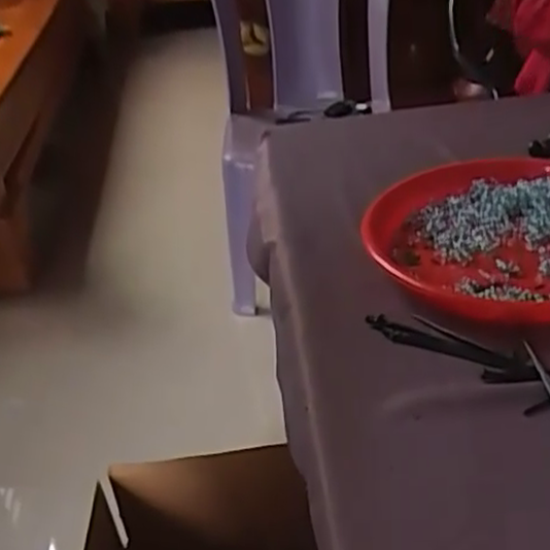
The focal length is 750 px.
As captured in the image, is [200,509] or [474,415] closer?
[474,415]

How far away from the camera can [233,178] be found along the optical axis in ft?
4.662

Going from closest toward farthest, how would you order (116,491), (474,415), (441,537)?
(441,537) < (474,415) < (116,491)

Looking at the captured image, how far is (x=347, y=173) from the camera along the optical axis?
0.983 metres

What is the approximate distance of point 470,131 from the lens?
93.2 centimetres

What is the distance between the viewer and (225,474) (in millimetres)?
801

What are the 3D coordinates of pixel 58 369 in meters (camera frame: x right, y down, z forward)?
(-0.441, 0.198, 1.587)

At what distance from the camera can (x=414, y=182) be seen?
0.712 m

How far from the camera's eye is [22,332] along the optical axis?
1.588 metres

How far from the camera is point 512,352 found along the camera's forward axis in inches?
20.31

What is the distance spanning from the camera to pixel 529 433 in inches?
17.71

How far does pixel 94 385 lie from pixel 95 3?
1.635m

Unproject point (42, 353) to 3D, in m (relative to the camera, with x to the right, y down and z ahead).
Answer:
(-0.471, 0.167, 1.590)

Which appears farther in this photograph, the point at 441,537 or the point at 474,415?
the point at 474,415

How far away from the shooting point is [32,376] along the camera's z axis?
1.583 m

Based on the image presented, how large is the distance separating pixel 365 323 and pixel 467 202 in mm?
200

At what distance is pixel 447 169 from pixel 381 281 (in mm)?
184

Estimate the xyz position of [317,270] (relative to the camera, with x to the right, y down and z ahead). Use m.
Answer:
(0.038, -0.003, 0.647)

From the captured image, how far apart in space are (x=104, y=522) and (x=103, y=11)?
2.237m

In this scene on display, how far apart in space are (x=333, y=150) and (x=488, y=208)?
331 mm

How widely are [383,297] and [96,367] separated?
1122 millimetres

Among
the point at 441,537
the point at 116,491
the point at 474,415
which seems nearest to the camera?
the point at 441,537
